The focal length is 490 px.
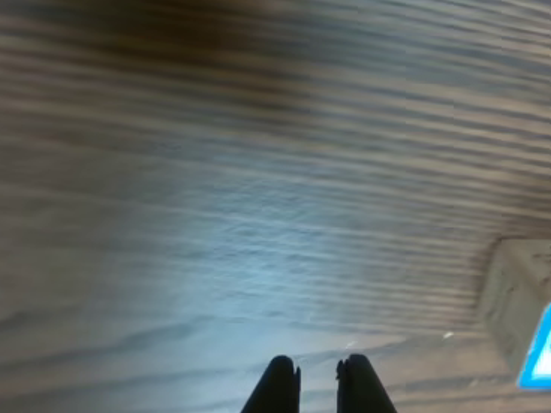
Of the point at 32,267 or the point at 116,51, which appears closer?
the point at 116,51

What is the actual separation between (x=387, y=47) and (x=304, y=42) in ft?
0.065

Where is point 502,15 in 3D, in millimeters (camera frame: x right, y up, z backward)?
(54, 45, -112)

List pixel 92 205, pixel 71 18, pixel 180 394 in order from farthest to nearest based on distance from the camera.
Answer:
pixel 180 394, pixel 92 205, pixel 71 18

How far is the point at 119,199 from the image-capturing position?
0.428 ft

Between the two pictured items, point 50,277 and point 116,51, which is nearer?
point 116,51

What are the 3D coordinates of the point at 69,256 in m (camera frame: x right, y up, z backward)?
(-0.056, -0.014, -0.138)

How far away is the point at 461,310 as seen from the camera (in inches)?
5.98

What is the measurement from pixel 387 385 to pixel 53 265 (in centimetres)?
11.3

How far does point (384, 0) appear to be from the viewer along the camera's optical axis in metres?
0.110

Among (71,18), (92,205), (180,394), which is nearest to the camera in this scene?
(71,18)

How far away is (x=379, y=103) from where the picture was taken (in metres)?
0.121

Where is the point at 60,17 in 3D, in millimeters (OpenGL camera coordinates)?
(-47, 41, -110)

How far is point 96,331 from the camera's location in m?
0.150

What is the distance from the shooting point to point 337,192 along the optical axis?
13.2cm

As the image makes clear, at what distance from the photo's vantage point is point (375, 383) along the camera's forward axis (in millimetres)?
79

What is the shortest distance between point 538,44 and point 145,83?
0.095m

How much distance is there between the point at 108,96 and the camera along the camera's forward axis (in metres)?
0.118

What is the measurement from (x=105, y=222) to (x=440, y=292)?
101mm

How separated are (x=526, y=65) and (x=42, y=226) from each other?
0.432 ft

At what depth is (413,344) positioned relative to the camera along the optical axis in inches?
6.21

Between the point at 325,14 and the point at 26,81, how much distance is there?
0.071m

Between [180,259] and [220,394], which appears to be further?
[220,394]
